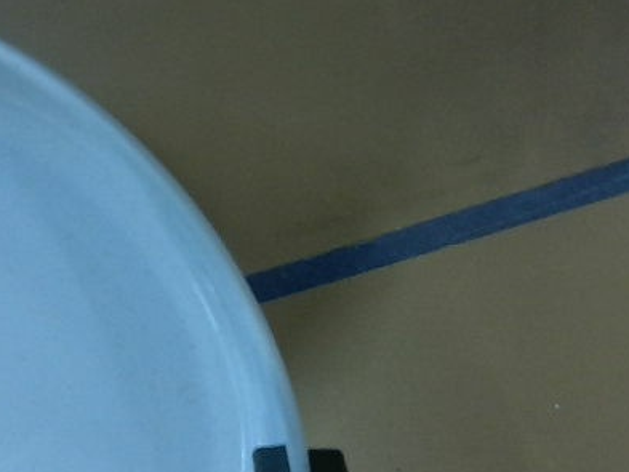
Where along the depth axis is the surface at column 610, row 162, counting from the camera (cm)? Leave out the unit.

22

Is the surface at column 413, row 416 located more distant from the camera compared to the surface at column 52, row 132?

Yes.

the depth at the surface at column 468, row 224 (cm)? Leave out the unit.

23

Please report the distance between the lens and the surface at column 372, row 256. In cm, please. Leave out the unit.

23

